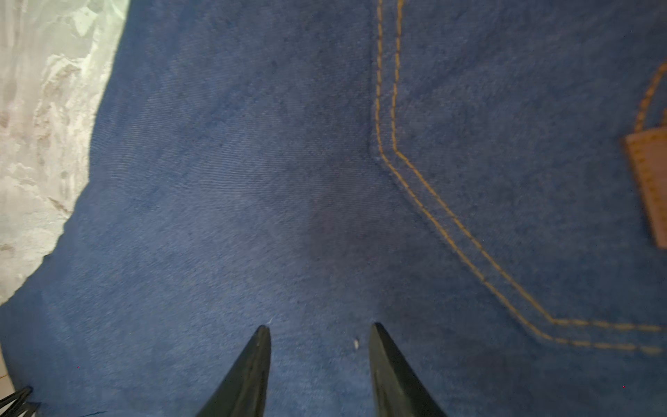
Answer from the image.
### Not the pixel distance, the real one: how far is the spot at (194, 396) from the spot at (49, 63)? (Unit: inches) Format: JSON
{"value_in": 12.6}

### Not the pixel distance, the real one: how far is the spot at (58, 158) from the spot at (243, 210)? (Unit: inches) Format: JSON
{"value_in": 9.9}

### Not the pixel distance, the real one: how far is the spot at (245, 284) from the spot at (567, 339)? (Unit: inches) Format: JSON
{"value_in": 6.0}

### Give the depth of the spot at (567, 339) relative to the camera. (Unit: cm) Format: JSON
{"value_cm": 8.3}

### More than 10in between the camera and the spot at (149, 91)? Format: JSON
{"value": false}

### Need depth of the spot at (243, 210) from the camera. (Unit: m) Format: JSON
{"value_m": 0.143}

